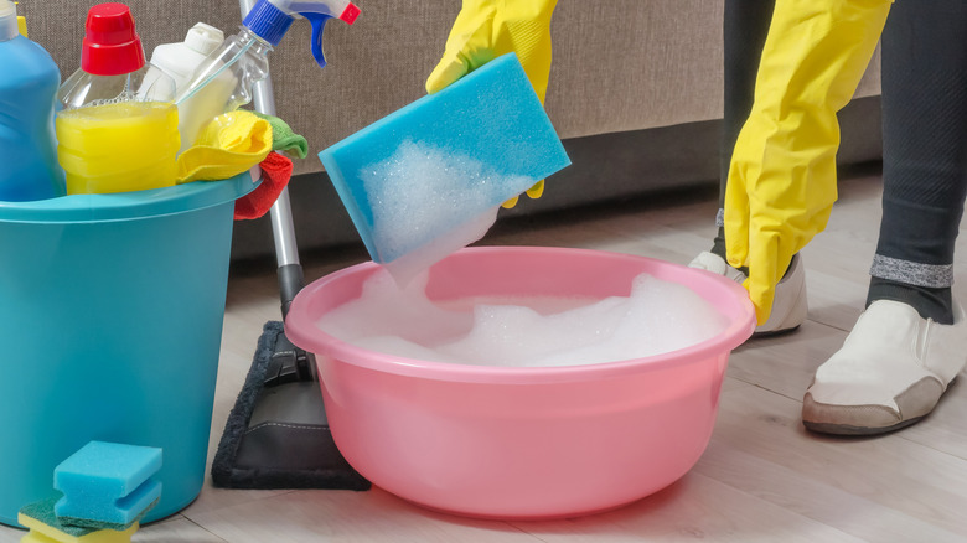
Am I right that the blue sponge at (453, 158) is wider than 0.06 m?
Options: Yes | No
Yes
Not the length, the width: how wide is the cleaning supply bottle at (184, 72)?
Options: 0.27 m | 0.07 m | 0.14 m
0.07 m
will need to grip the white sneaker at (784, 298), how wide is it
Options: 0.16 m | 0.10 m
0.10 m
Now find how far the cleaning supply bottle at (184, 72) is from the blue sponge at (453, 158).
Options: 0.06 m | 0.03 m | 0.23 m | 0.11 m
0.23 m
